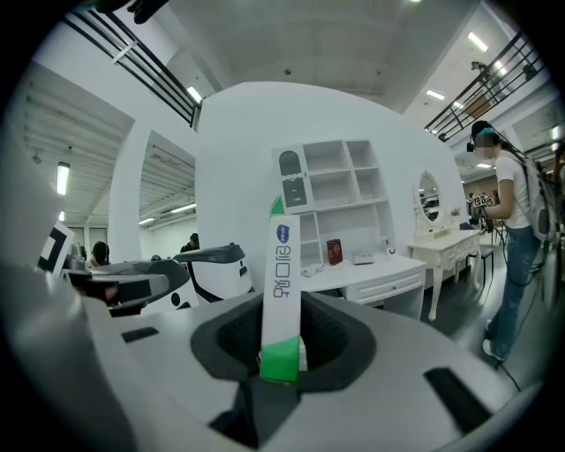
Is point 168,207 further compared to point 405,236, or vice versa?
point 168,207

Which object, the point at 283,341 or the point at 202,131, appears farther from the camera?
the point at 202,131

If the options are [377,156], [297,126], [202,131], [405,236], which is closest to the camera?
[377,156]

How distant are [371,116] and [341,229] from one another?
163.3cm

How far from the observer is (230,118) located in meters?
1.584

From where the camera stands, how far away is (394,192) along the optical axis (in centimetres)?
125.9

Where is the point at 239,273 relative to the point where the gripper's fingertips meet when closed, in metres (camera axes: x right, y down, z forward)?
(-0.362, 0.336, 0.916)

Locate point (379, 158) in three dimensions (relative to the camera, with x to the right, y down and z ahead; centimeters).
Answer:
(111.7, -79.7, 129.3)

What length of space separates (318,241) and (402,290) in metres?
0.728

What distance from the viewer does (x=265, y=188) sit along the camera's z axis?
1.468 metres

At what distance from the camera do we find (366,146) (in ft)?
3.741

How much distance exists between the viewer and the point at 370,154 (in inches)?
44.55

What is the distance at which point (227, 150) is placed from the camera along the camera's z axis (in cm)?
156.2

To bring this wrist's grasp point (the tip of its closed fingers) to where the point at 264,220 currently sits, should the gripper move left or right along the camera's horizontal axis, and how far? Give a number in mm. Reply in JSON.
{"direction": "left", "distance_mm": 220}

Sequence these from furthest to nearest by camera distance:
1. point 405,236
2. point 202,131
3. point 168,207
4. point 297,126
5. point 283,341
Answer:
point 168,207, point 202,131, point 297,126, point 405,236, point 283,341

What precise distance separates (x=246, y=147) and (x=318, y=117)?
99.4 cm

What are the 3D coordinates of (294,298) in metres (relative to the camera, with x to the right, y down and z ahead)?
(0.007, 0.052, 0.088)

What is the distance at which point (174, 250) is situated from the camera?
4.266 meters

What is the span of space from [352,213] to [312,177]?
0.573 meters

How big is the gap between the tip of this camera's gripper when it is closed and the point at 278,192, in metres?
1.117

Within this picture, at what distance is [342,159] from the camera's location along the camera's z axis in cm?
121.6

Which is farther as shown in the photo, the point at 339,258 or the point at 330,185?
the point at 330,185

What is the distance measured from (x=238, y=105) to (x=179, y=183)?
2.299 m

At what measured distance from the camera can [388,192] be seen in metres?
1.268

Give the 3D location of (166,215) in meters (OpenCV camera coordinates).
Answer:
(-4.497, -0.369, 4.079)

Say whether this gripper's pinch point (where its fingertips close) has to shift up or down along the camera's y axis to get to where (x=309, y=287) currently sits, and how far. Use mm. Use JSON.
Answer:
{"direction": "down", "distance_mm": 341}

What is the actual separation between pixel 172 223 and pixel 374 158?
6.293 meters
